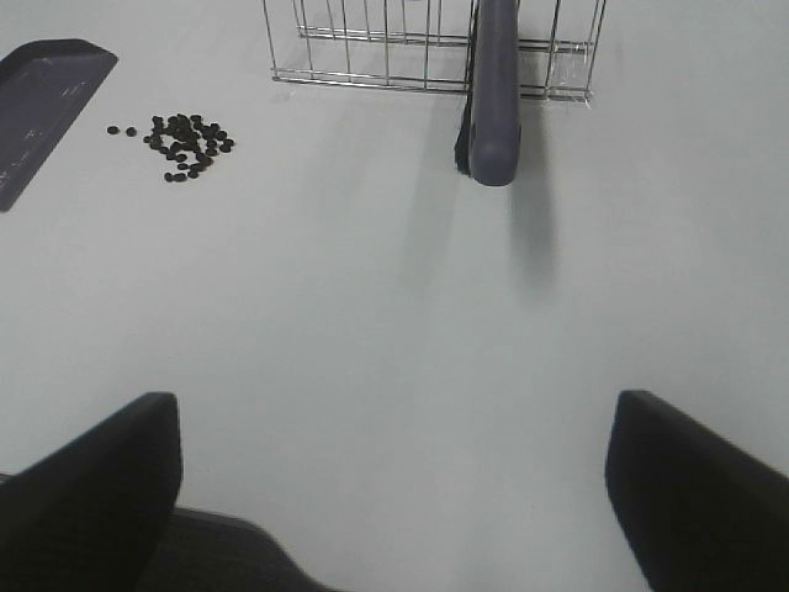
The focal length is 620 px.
**How far laterally do the gripper fingers have to travel to be aligned with the brush at column 493, row 86? Tell me briefly.**
For the brush at column 493, row 86: 0.061 metres to the right.

**How far above or below the gripper's pointing line is the brush at column 493, row 86 in the wrist camera image? Tell me briefly.**
Offset is 0.047 metres up.

**Camera distance of the brush at column 493, row 86? Tell me briefly.**
The brush at column 493, row 86 sits about 0.348 metres away.

